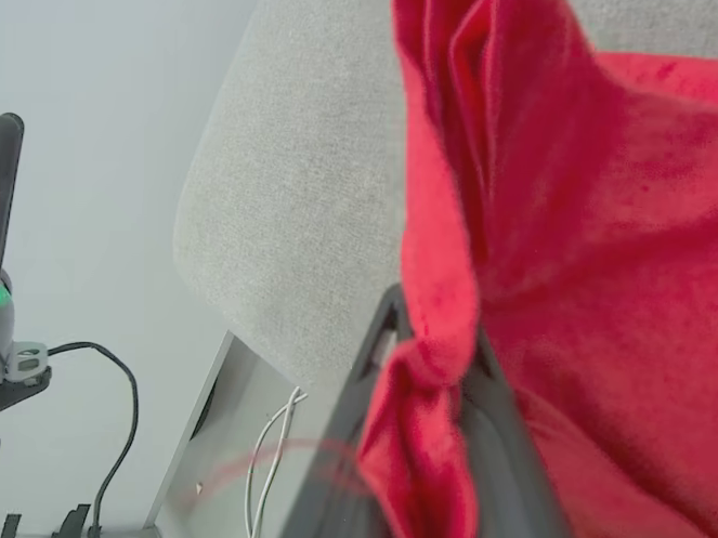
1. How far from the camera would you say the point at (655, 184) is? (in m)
The distance between the camera and the point at (655, 184) comes out to 0.147 m.
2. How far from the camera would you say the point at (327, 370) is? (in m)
The distance between the camera and the point at (327, 370) comes out to 0.314 m.
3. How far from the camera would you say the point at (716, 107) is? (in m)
The distance between the camera and the point at (716, 107) comes out to 0.146 m.
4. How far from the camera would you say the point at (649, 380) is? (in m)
The distance between the camera and the point at (649, 380) comes out to 0.144 m.
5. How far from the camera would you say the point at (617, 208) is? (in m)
The distance between the camera and the point at (617, 208) comes out to 0.149 m.
